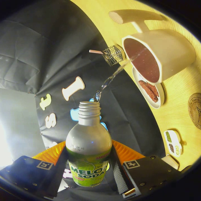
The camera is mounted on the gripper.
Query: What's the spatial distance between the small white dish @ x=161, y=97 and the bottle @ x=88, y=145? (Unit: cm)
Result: 24.5
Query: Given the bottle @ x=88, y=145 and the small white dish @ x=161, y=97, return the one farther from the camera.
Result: small white dish
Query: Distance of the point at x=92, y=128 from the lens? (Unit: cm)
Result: 10.4
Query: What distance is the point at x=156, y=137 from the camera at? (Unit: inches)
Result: 18.4
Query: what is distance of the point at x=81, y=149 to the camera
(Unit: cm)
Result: 8.9
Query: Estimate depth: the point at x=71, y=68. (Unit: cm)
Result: 90.3
